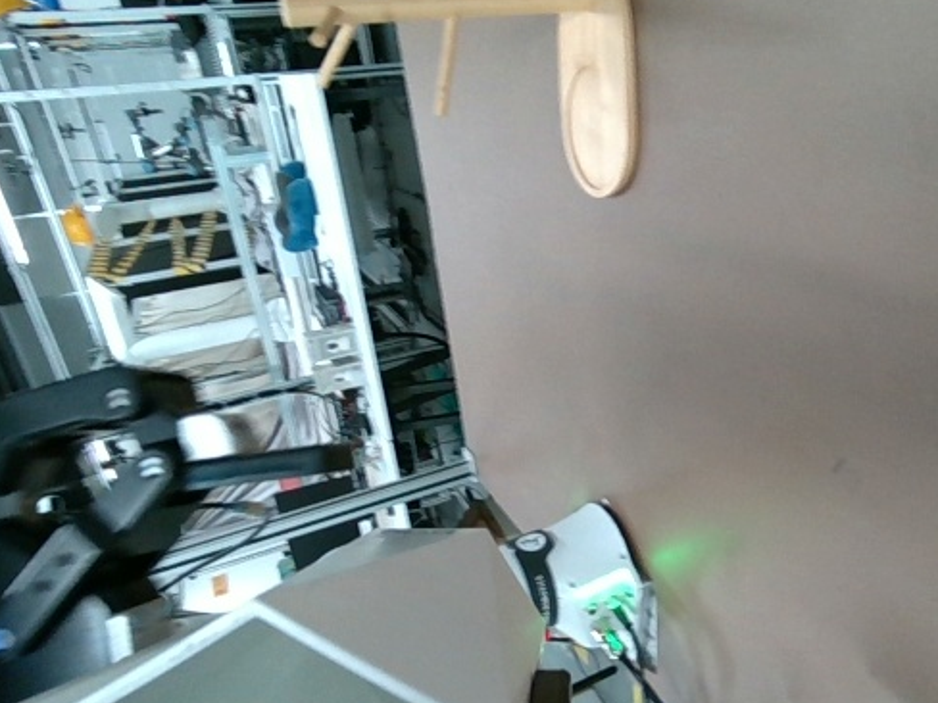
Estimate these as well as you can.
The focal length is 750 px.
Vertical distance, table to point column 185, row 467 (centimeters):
44.0
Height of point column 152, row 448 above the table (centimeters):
45.1
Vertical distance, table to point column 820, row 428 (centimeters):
0.0
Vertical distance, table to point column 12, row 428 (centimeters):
50.3
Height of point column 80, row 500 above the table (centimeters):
48.6
